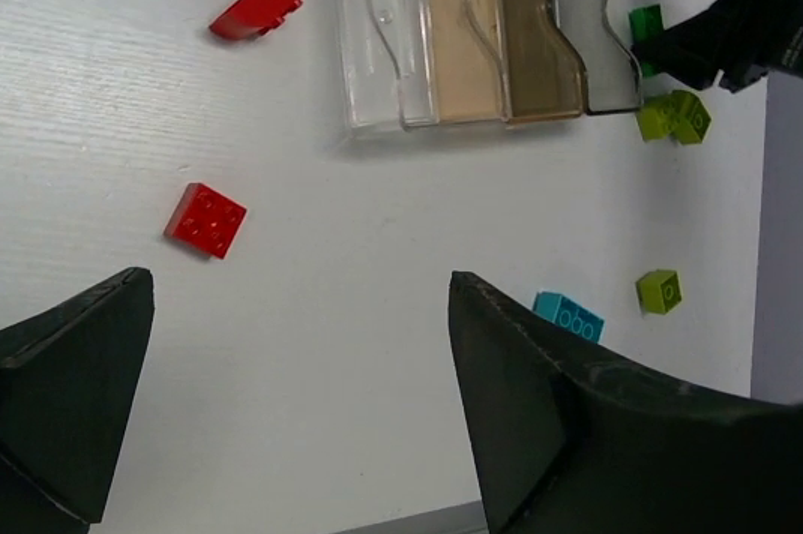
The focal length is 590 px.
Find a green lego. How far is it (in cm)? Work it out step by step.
Pixel: (658, 287)
Edge pixels: (638, 297), (679, 288)
Span in the image = √((679 − 638)² + (297 − 288)²) = 42 px
Physical span ≈ 3.8 cm
Distance = focal length × physical span / span in the image = 590 × 3.8 / 42 = 53.4 cm
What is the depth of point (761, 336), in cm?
71.1
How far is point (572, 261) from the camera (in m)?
0.503
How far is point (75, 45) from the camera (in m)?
0.298
